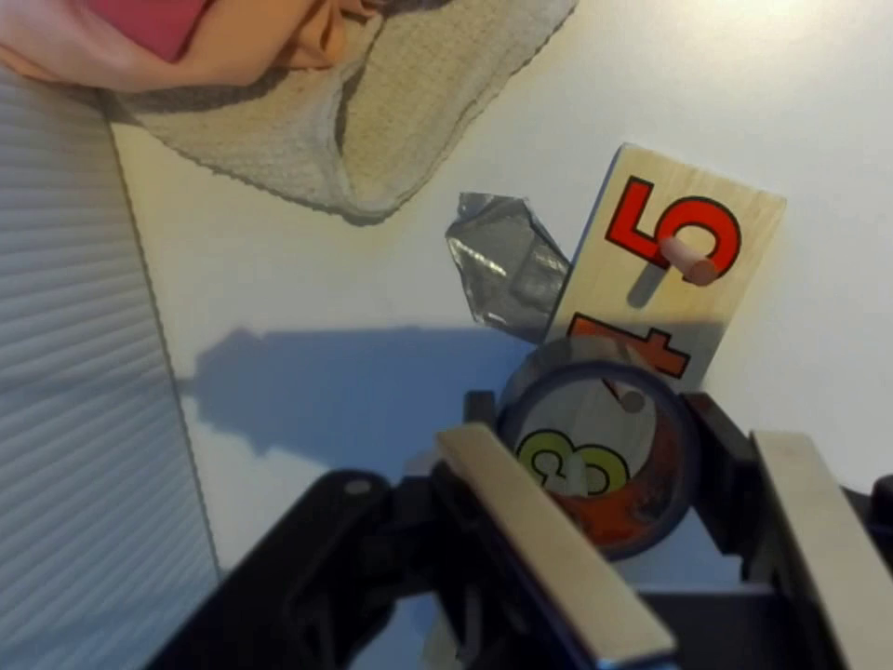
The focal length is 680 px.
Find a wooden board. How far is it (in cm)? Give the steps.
Position in the image: (629, 299)
Edges: (583, 236), (741, 298)
Size in the image = √((741 − 583)² + (298 − 236)²) = 170 px
True size ≈ 5.6 cm
Depth = focal length × true size / size in the image = 680 × 5.6 / 170 = 22.4 cm
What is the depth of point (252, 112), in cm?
23.1
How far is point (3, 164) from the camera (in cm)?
20.2
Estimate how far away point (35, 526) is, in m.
0.197
